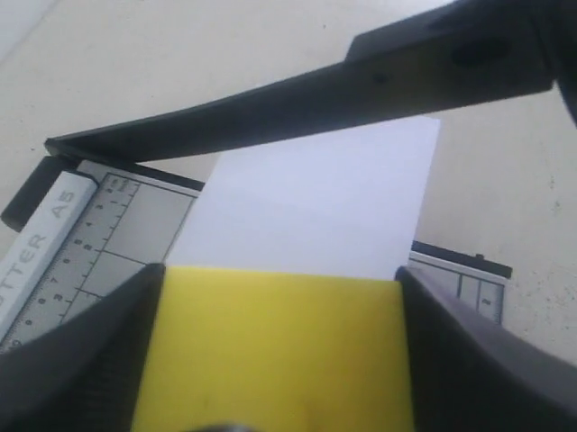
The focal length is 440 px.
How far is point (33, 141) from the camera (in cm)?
29.8
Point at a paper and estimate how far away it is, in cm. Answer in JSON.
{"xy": [323, 202], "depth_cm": 23.2}
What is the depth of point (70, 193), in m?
0.219
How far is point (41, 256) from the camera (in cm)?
20.3
